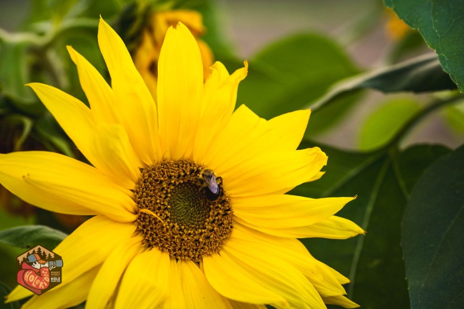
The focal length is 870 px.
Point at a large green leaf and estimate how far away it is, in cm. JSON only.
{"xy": [296, 78], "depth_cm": 56.6}
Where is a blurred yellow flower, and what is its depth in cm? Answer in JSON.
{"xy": [158, 38], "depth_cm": 43.0}
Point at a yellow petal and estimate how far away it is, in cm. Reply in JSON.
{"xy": [130, 96], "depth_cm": 32.4}
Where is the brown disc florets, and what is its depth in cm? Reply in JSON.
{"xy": [181, 210], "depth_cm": 35.4}
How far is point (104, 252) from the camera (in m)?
0.312
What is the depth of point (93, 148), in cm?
31.6
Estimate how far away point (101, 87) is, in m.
0.321
